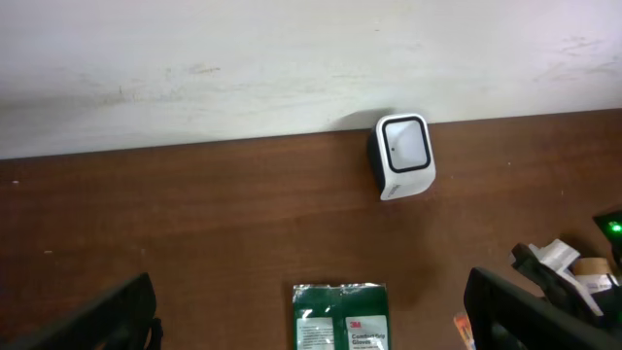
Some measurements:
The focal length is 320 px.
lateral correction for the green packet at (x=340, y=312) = Right 4.0 centimeters.
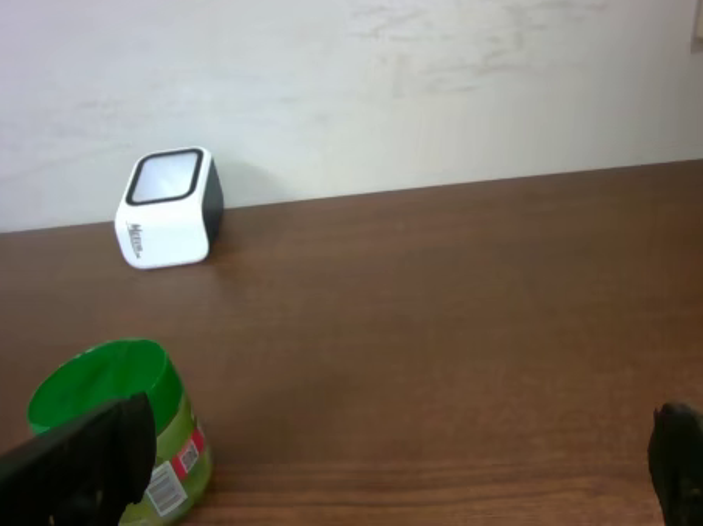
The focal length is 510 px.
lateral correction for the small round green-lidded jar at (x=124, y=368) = Left 13.6 centimeters.
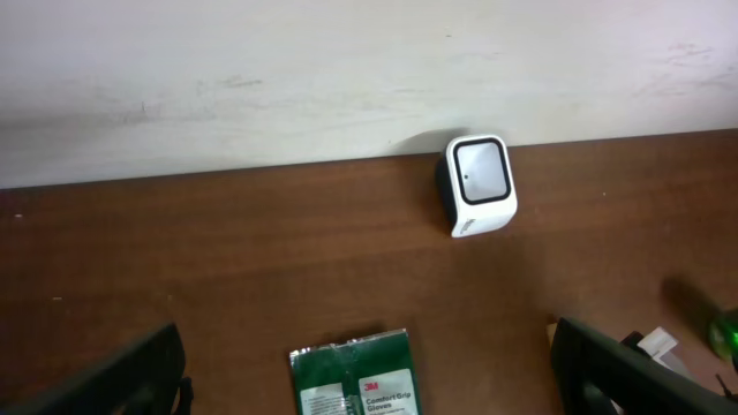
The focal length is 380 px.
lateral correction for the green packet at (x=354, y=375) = Left 2.0 centimeters.
